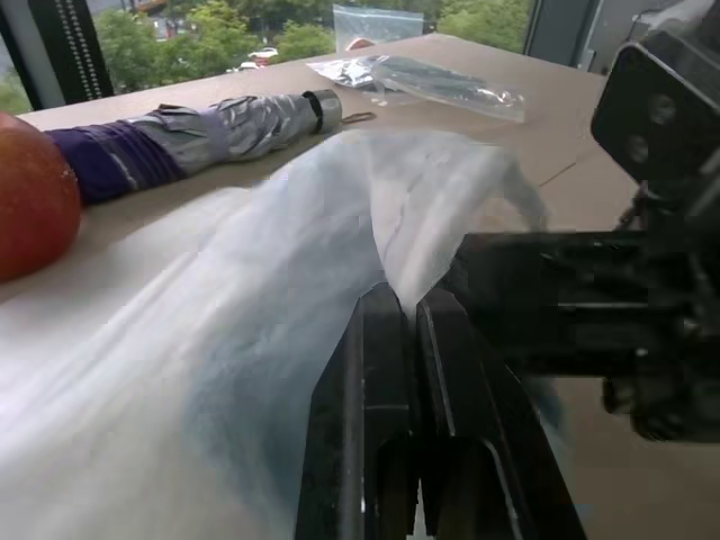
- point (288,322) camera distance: 9.9 centimetres
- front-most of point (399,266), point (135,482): Point (399,266)
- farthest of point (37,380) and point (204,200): Point (204,200)
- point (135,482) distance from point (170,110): 24.5 centimetres
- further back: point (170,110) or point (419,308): Point (170,110)
